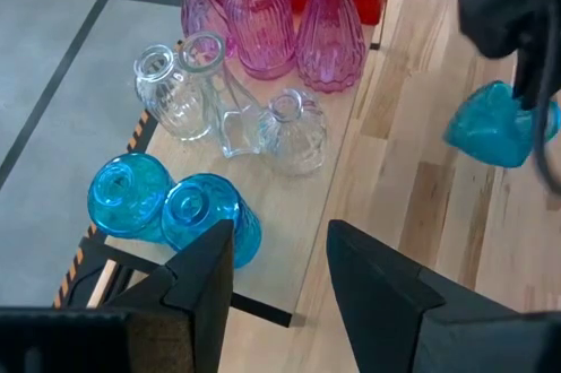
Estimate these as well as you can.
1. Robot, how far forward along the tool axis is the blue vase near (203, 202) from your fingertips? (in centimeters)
12.9 cm
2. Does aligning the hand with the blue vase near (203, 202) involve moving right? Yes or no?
no
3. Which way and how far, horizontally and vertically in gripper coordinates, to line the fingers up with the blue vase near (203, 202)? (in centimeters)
left: 4.4 cm, down: 4.8 cm
